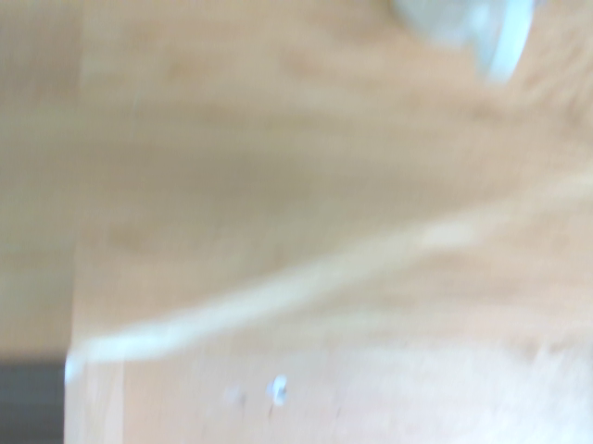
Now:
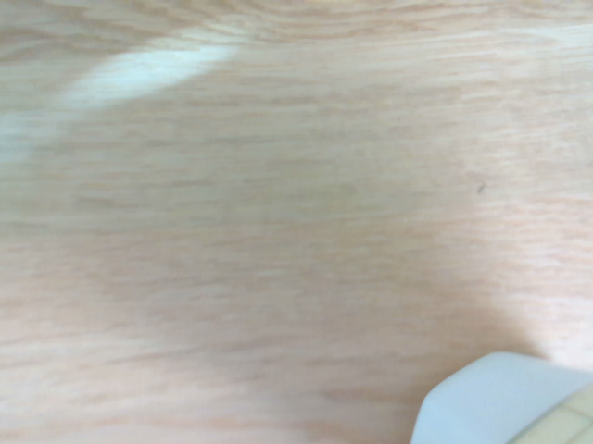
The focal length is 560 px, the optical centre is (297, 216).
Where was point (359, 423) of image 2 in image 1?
[346, 25]
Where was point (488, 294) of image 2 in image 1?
out of view
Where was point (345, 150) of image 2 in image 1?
out of view
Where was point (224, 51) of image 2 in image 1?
out of view
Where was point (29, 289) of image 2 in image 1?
out of view
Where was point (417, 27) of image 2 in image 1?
out of view
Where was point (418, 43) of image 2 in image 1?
out of view
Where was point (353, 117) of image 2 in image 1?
out of view
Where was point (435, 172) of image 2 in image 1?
out of view
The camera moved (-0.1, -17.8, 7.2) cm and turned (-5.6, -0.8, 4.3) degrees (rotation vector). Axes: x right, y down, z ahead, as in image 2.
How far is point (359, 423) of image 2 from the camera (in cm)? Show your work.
Match in image 1: (346, 25)
Lens distortion: small
Corrected for the turn = (346, 25) rotated by (5.6, 0.8, -4.3) degrees = (339, -42)
Shift in y = -42 - 423 = -465 px
Pixels from centre = -42 - 216 = -258 px
Depth = (focal length · move down - pixels from centre · move ahead) / shift = (560 · (-17.8) - (-258) · 7.2) / (-465) = (-9968 - (-1857.6)) / (-465) = -8110.4 / (-465) = 17.4 cm
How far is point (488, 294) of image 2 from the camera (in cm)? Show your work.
Match in image 1: out of view, so can't triangulate
Depth ≈ 17.7 cm
